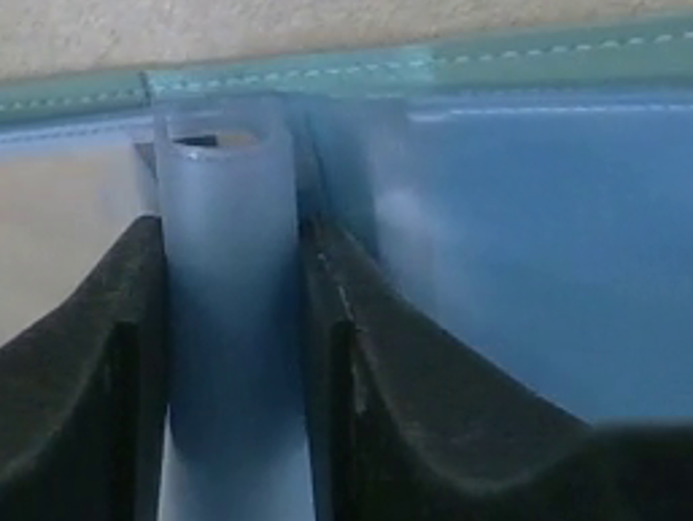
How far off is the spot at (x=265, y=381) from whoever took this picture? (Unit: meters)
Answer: Around 0.140 meters.
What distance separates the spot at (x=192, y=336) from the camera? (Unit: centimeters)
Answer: Around 13.7 centimeters.
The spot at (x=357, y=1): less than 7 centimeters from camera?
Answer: No.
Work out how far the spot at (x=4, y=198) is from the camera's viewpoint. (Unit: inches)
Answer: Around 6.6 inches.
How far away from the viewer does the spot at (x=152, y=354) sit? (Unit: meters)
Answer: Around 0.106 meters.
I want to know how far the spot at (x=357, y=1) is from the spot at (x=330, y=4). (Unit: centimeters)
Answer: Around 0.4 centimeters.
